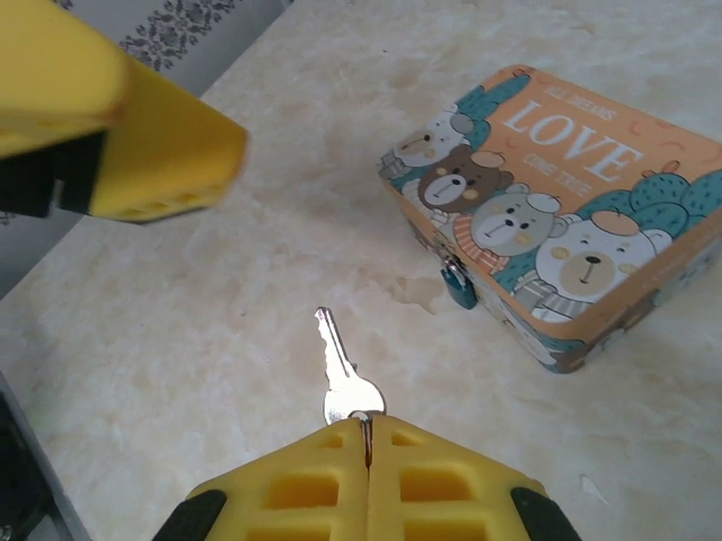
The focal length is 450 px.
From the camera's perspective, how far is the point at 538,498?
0.202 ft

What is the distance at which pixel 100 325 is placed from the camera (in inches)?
18.01

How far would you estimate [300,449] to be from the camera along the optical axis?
7.7cm

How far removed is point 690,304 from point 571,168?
0.10 metres

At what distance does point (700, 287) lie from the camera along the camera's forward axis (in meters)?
0.25

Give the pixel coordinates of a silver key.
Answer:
[342,369]

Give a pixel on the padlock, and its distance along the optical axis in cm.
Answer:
[458,284], 28.6 cm

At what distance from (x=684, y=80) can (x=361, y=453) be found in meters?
0.40

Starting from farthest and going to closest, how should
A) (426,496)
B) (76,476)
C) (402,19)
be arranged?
(402,19), (76,476), (426,496)

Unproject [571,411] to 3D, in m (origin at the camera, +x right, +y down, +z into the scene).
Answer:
(0.116, 0.076, 0.244)

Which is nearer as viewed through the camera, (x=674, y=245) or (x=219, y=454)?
(x=674, y=245)

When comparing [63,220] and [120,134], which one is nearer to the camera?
[120,134]

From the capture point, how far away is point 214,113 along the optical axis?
139 mm

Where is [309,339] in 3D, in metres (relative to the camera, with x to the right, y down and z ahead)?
(-0.040, 0.050, 0.342)

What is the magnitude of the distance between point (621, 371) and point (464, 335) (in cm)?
9.2

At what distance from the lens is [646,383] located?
23.7 centimetres

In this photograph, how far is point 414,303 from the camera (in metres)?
0.32

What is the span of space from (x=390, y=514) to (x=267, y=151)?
1.643 ft

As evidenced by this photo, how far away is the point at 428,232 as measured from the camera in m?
0.29
